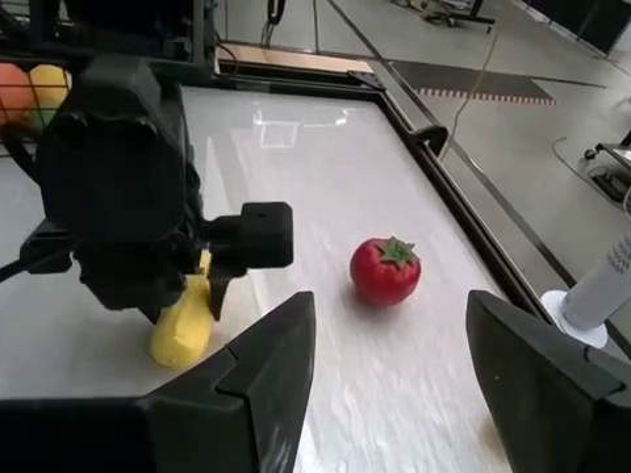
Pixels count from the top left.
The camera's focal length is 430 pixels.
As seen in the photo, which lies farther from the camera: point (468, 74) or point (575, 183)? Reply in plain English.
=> Between point (468, 74) and point (575, 183), the object deeper in the scene is point (468, 74).
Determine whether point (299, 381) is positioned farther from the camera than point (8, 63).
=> No.
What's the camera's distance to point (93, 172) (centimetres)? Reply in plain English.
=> From the lens, point (93, 172) is about 19.2 cm away.
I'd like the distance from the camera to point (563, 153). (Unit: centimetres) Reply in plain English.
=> Measured from the camera, point (563, 153) is 293.4 cm away.
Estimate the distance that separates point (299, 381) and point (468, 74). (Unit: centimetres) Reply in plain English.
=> The segment joining point (299, 381) and point (468, 74) has a length of 405.7 cm.
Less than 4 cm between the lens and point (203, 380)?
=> No.
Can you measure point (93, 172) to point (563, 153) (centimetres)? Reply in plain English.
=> Straight-line distance, point (93, 172) to point (563, 153): 338.0 cm.
